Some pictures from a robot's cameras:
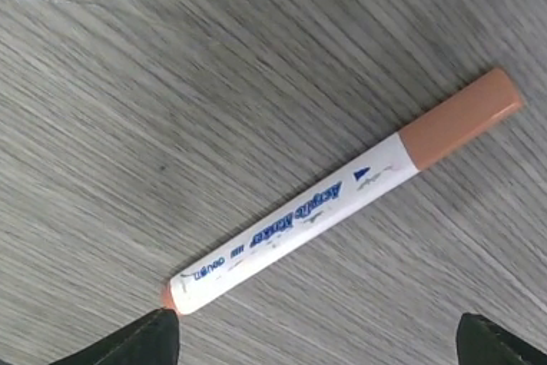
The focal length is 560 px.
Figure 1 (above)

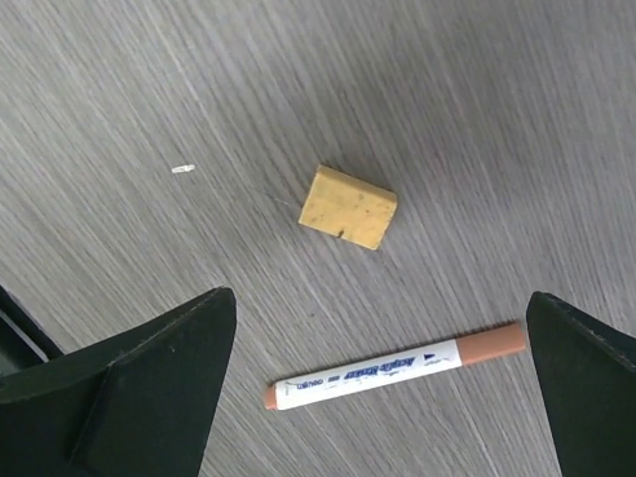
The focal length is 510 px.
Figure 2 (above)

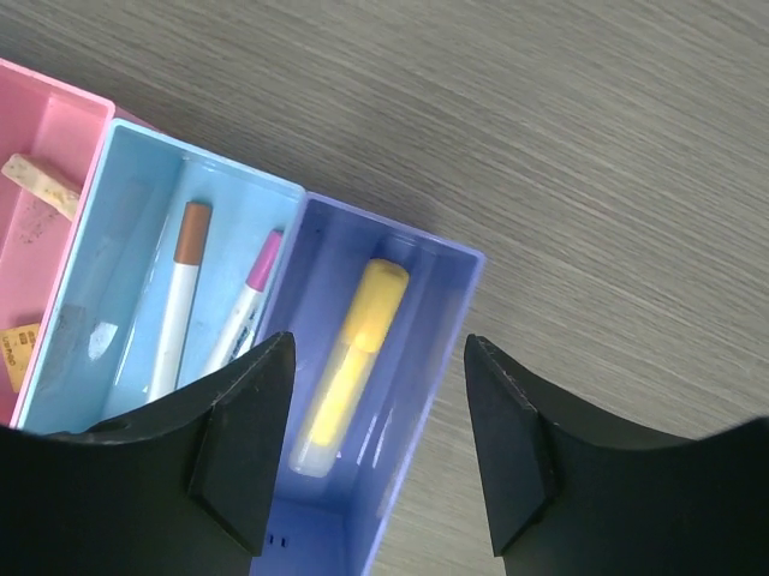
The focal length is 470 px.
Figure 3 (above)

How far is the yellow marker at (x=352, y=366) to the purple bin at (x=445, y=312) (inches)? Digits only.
2.4
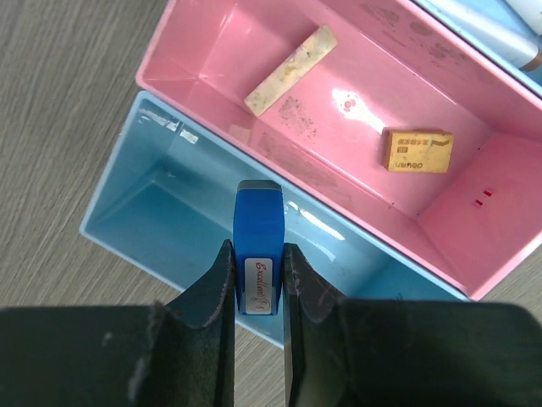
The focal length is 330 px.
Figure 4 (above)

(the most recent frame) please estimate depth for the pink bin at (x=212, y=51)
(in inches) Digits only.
7.1
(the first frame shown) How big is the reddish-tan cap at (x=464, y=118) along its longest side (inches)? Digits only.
1.2
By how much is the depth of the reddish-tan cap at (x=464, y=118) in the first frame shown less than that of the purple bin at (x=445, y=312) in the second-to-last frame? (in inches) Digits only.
2.5
